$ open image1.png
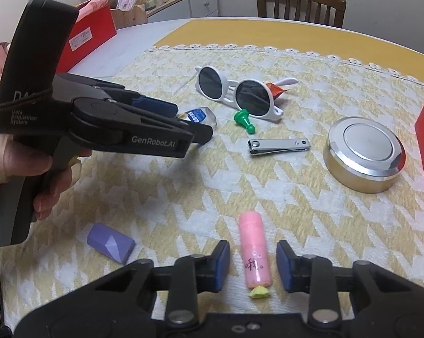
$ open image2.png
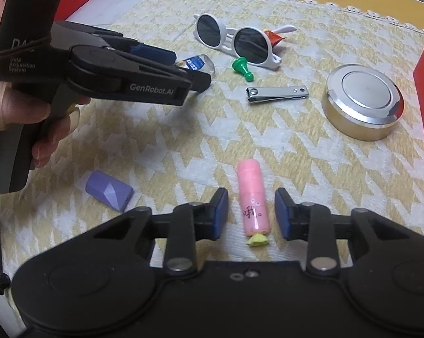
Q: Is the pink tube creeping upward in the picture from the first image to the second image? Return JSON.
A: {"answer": "yes"}
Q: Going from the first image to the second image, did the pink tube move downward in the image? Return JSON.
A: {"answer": "no"}
